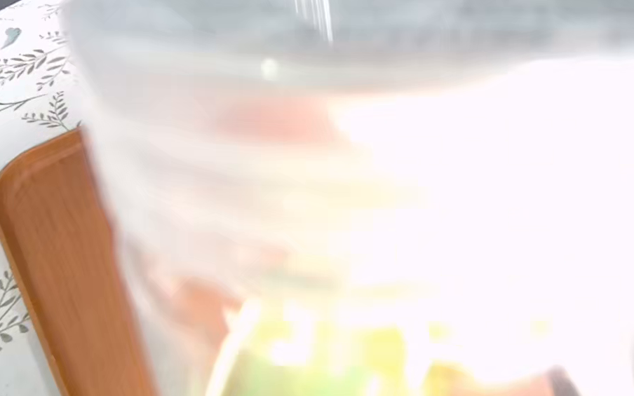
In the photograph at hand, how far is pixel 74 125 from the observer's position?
41.5 cm

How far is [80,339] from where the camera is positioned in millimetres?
332

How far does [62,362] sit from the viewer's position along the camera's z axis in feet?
1.06

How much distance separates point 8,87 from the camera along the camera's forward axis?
434 mm

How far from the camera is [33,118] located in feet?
1.37

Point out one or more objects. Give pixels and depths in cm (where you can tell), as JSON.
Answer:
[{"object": "wooden tray", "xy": [50, 247], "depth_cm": 36.1}, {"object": "clear jar", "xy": [400, 160]}]

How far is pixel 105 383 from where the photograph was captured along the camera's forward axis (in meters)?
0.32

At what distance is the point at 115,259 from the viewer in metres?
0.36
